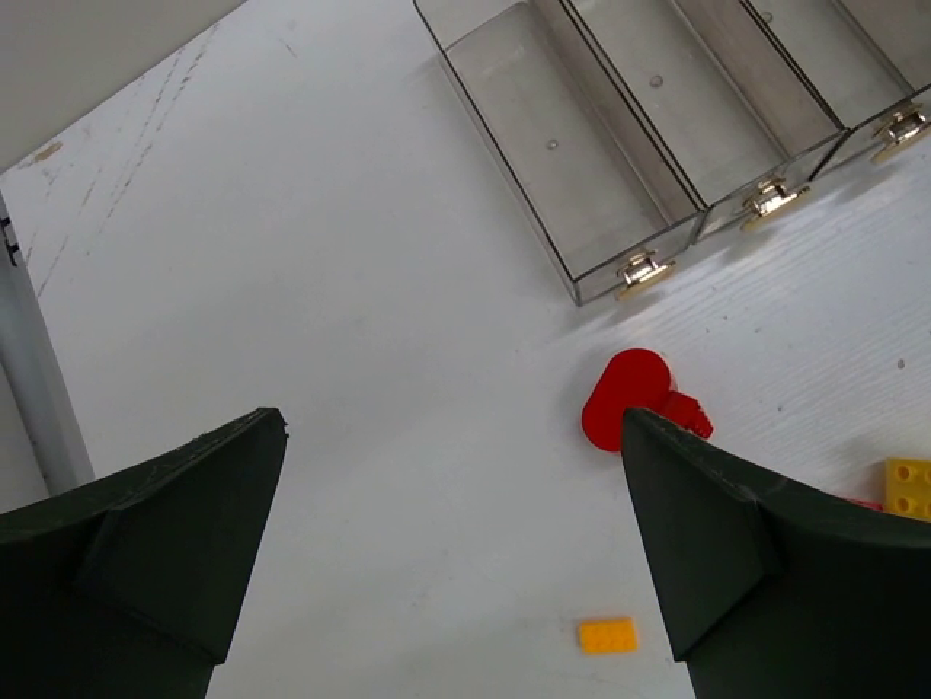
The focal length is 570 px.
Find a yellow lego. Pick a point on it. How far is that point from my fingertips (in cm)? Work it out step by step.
Where the fingertips would meet: at (447, 419), depth ≈ 14.9 cm
Yellow lego: at (616, 634), depth ≈ 33.8 cm
Ahead = object depth − fingertip depth = 33.8 − 14.9 = 18.9 cm
Right of the fingertips ≈ 9.3 cm
Down from the fingertips ≈ 14.9 cm
Total distance = √(ahead² + right² + down²) = √(18.9² + 9.3² + 14.9²) = 25.8 cm
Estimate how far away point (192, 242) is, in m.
0.453
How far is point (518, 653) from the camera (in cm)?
35.4
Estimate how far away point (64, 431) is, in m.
0.461
